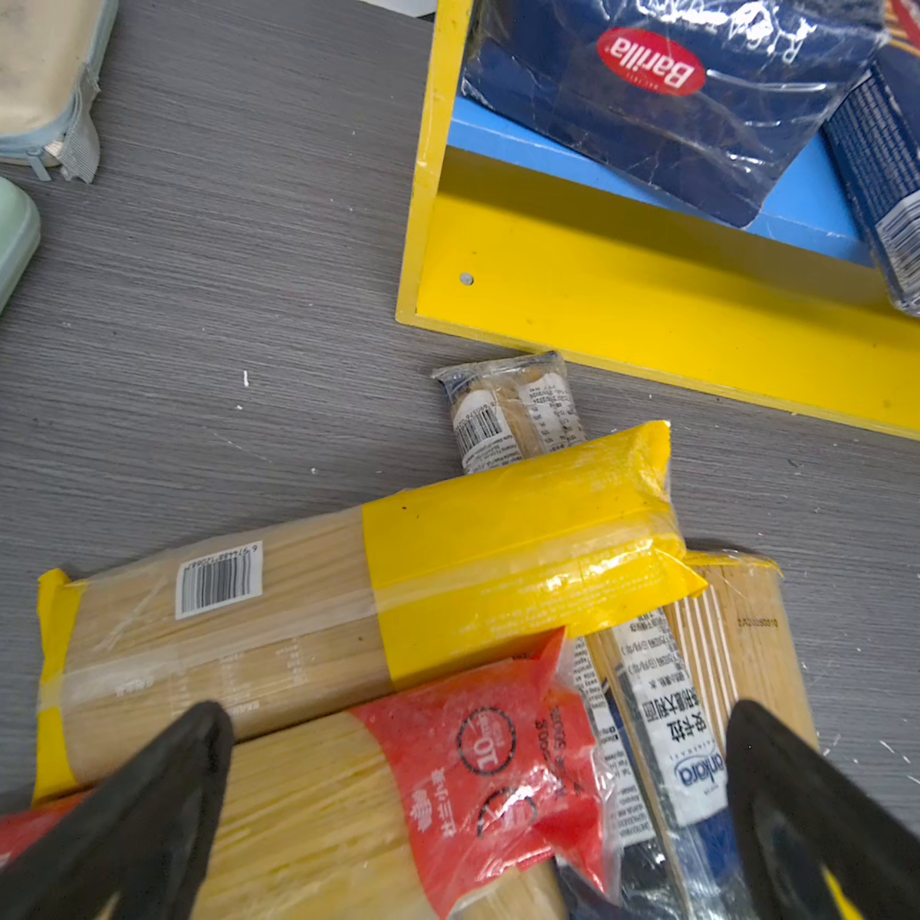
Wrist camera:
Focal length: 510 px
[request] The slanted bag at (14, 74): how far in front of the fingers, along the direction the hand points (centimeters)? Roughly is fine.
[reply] 30 cm
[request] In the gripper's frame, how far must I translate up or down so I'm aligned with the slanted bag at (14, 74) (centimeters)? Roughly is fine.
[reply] up 13 cm
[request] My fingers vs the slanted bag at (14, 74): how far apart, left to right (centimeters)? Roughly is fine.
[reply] left 26 cm
